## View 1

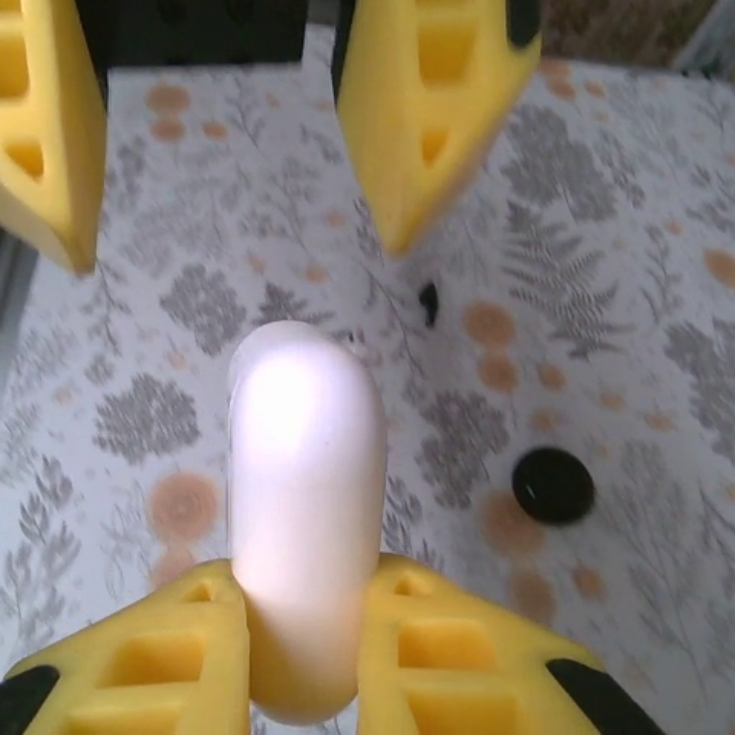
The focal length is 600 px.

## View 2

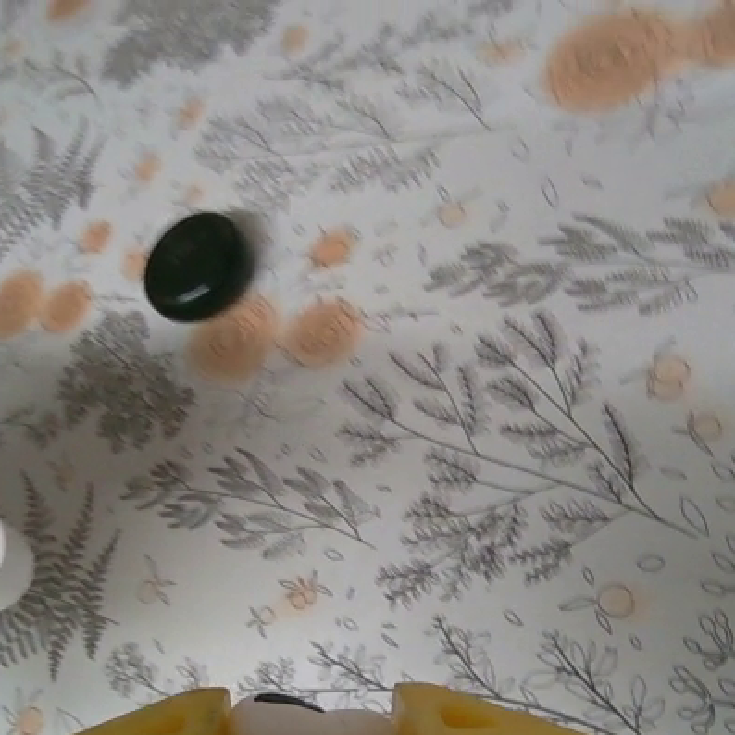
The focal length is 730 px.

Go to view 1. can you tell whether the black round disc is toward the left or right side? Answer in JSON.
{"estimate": "right"}
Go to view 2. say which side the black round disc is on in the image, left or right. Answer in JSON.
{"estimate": "left"}
